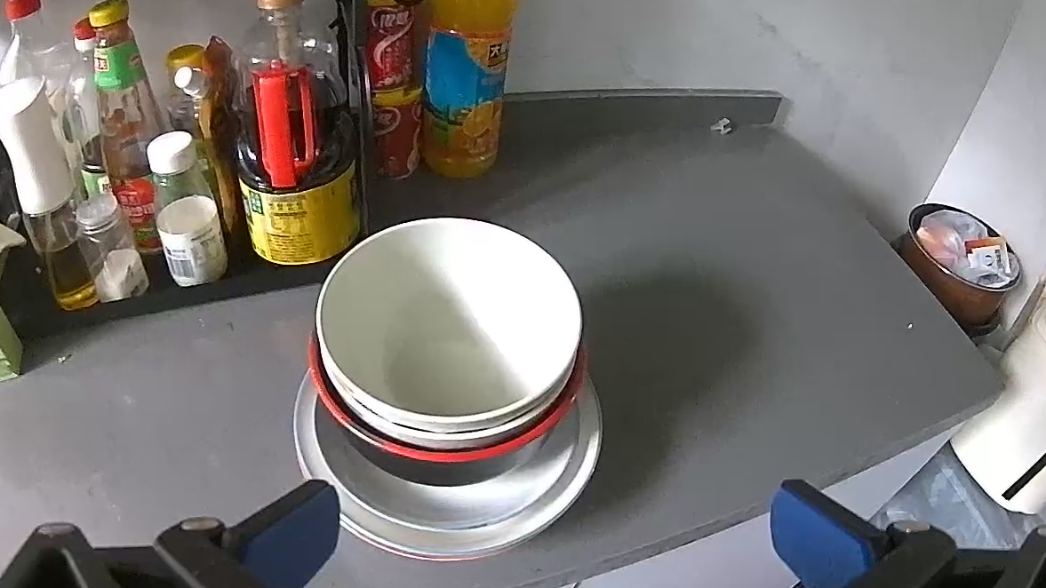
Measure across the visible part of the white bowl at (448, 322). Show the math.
Actual span ≈ 15.0 cm
Opposite edges: (317, 325), (580, 325)
Span in pixels = 580 - 317 = 263 px
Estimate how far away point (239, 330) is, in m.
0.493
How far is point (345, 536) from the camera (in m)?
0.395
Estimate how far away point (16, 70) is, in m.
0.371
